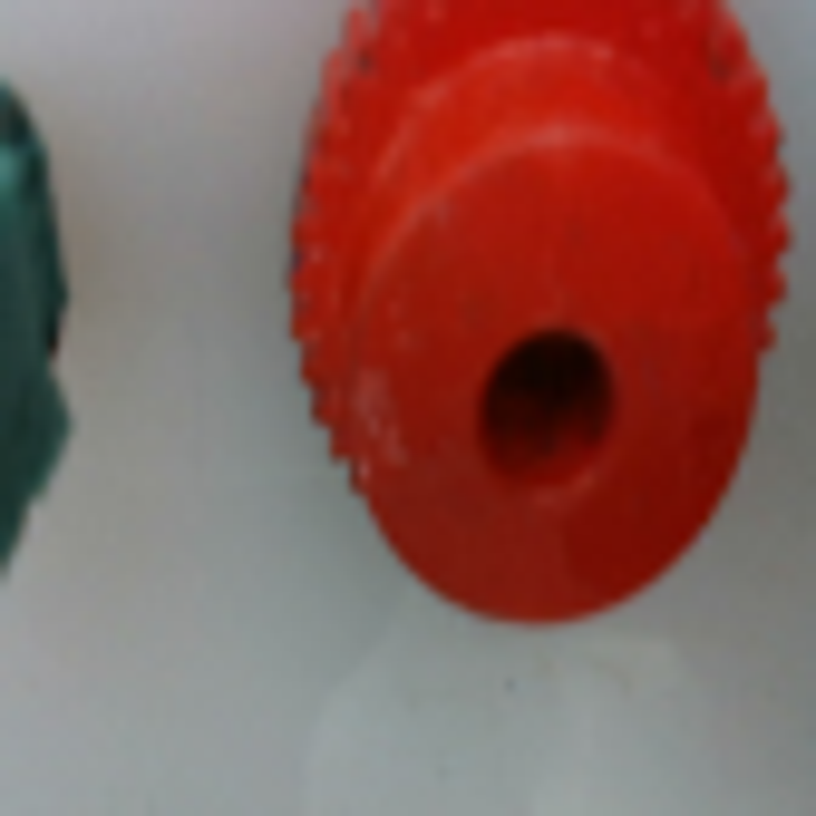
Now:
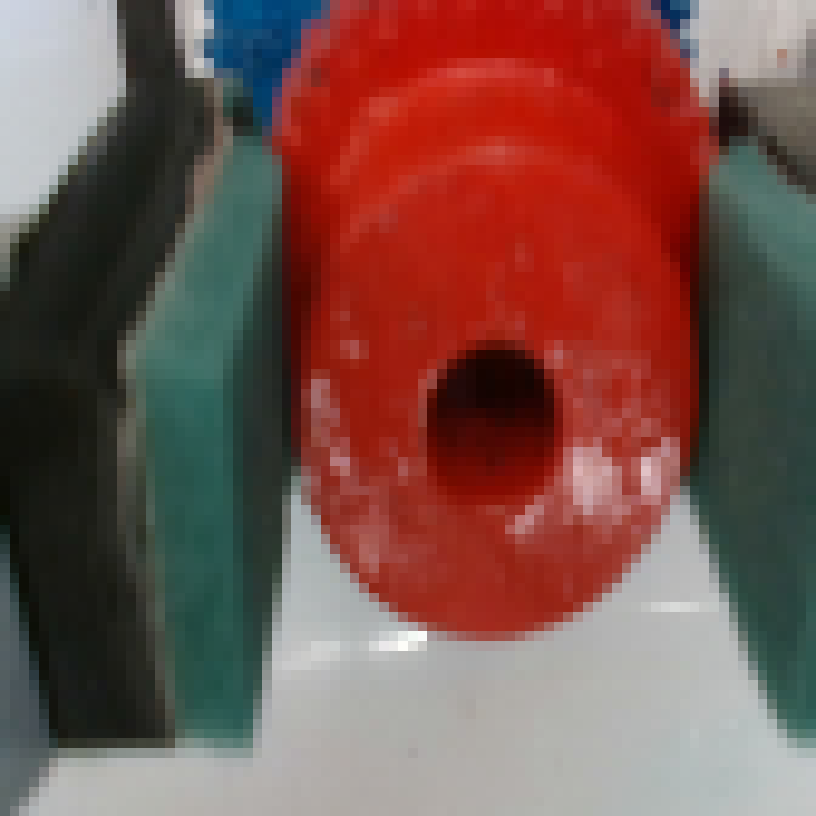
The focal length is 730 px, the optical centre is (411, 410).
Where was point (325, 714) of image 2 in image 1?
out of view
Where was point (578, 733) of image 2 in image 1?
out of view
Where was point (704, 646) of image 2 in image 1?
out of view
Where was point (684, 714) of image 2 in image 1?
out of view
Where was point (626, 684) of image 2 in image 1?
out of view
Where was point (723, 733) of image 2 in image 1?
out of view
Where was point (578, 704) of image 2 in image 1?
out of view
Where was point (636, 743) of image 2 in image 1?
out of view
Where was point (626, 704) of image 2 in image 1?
out of view
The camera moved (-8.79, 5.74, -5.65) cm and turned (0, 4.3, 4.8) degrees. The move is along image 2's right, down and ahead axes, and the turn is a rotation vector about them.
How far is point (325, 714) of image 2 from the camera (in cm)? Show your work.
In image 1: out of view, so can't triangulate
Depth: about 34.1 cm
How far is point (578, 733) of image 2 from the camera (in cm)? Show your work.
In image 1: out of view, so can't triangulate
Depth: about 34.9 cm
